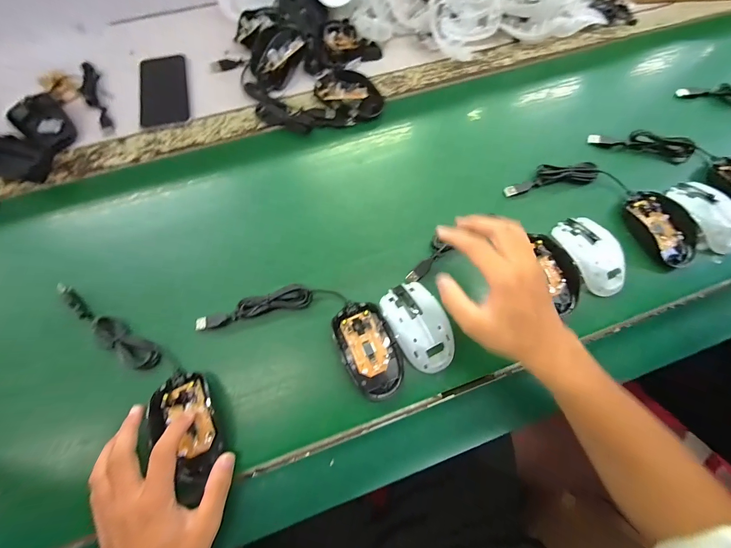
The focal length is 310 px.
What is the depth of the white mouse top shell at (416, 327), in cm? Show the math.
Edge pixels: (398, 285), (444, 369)
Physical size across the view ≈ 10.5 cm
Size in pixels = sqrt((444 - 398)^2 + (369 - 285)^2) = 96 px
Distance = focal length * physical size / size in pixels = 310 * 10.5 / 96 = 33.9 cm
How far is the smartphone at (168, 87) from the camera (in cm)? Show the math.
Edge pixels: (166, 56), (165, 125)
Physical size across the view ≈ 10.0 cm
Size in pixels = sqrt((166 - 165)^2 + (125 - 56)^2) = 69 px
Distance = focal length * physical size / size in pixels = 310 * 10.0 / 69 = 44.9 cm
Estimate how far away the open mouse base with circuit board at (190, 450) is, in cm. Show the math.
Edge pixels: (165, 381), (198, 505)
Physical size across the view ≈ 12.7 cm
Size in pixels = sqrt((198 - 165)^2 + (505 - 381)^2) = 128 px
Distance = focal length * physical size / size in pixels = 310 * 12.7 / 128 = 30.8 cm
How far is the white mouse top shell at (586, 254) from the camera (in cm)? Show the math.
Edge pixels: (567, 218), (617, 293)
Physical size across the view ≈ 11.0 cm
Size in pixels = sqrt((617 - 567)^2 + (293 - 218)^2) = 90 px
Distance = focal length * physical size / size in pixels = 310 * 11.0 / 90 = 37.9 cm
